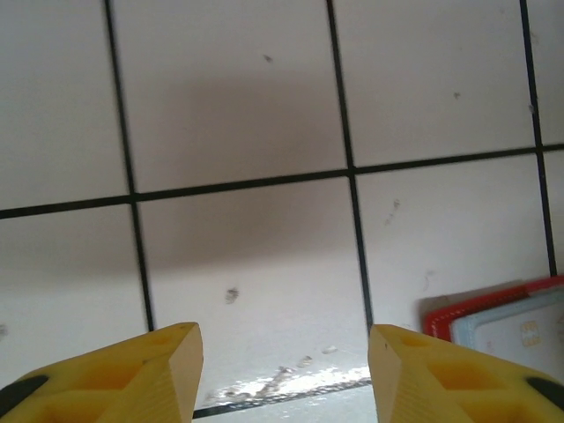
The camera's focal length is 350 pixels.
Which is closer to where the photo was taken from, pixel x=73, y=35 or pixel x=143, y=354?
pixel x=143, y=354
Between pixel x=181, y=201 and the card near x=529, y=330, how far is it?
approximately 17.4 cm
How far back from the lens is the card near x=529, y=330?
approximately 16.5 cm
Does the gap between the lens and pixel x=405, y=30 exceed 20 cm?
nope
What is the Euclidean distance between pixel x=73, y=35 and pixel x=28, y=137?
approximately 4.8 cm
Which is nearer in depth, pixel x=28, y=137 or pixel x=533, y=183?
pixel x=28, y=137
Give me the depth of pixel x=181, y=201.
approximately 15.5 cm
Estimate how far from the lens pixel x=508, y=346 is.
approximately 16.4 cm
